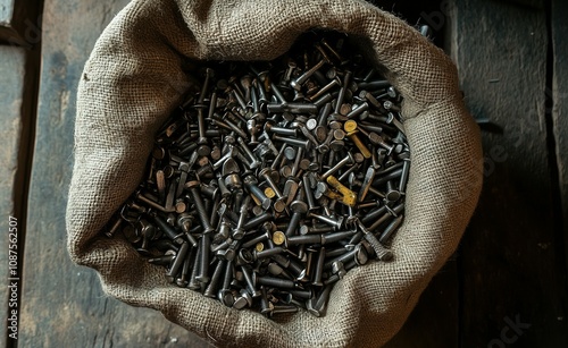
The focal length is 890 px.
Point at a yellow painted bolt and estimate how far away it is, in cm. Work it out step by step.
Location: (355, 138)
Opposite edges: (345, 121), (368, 158)
Size in pixels = √((368 − 345)² + (158 − 121)²) = 44 px
Real size ≈ 4.3 cm
Depth = focal length × real size / size in pixels = 890 × 4.3 / 44 = 87.0 cm
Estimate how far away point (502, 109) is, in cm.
96.8
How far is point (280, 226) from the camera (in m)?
0.90
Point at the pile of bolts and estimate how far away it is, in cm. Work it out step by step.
Location: (275, 178)
Opposite edges: (166, 269), (389, 85)
Size in pixels = √((389 − 166)² + (269 − 85)²) = 289 px
Real size ≈ 29.1 cm
Depth = focal length × real size / size in pixels = 890 × 29.1 / 289 = 89.6 cm
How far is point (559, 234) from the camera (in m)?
0.97
